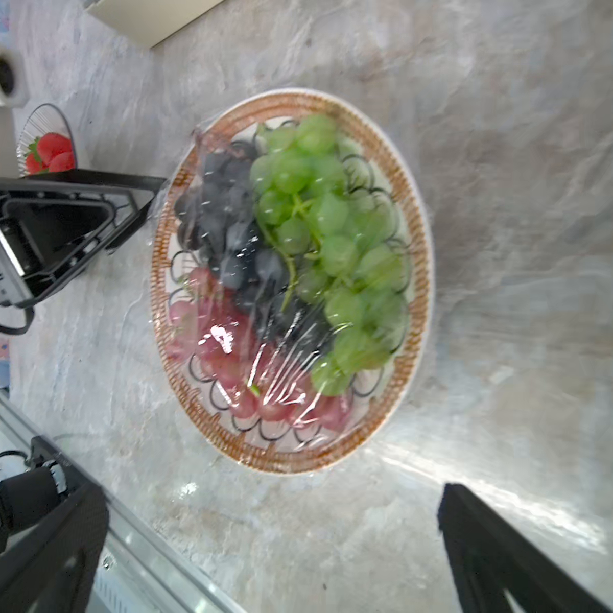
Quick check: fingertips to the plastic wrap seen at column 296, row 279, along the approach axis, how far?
Looks like 10.1 cm.
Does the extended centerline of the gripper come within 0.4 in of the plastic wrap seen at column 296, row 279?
no
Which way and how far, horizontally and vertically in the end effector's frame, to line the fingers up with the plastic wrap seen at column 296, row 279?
Go 0.6 cm right and 2.1 cm up.
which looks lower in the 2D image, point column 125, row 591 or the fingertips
In the 2D image, point column 125, row 591 appears lower than the fingertips.
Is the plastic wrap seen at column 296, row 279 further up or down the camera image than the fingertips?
In the camera image, the plastic wrap seen at column 296, row 279 appears further up.
